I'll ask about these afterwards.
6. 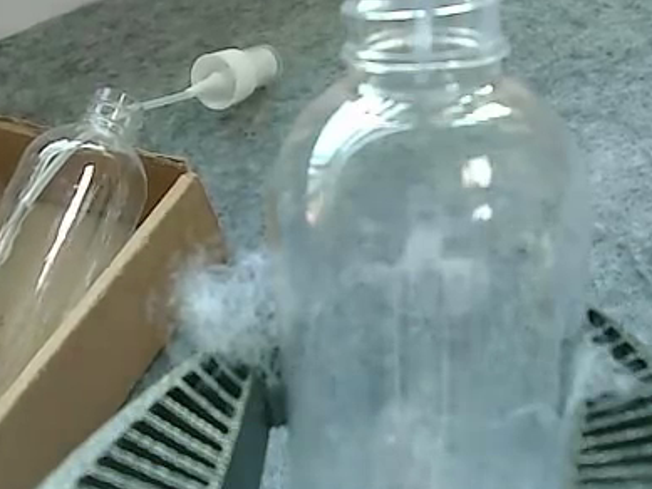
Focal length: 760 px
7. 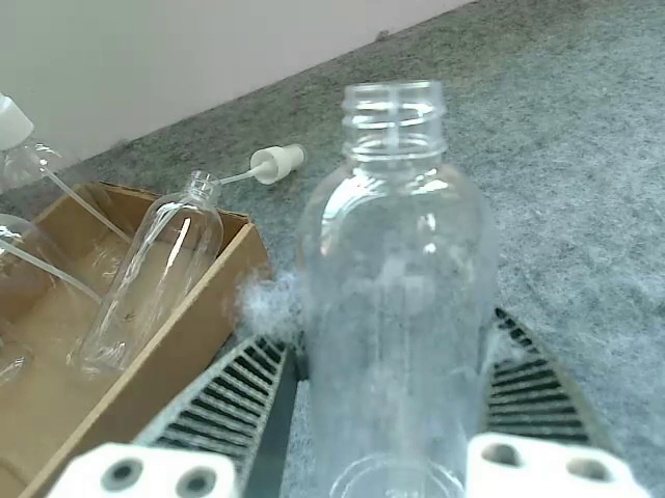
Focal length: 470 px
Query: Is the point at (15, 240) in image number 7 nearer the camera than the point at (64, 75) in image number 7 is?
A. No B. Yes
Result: B
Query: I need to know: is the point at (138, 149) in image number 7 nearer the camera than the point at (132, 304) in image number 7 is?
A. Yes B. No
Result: B
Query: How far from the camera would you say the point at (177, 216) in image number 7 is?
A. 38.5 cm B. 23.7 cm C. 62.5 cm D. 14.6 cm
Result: B
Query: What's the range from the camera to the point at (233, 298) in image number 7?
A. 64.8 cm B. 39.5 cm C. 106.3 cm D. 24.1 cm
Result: D
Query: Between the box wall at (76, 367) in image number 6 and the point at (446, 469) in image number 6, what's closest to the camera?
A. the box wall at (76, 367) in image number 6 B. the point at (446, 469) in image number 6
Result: B
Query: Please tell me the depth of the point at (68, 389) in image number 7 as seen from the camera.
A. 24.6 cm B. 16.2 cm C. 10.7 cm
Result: A
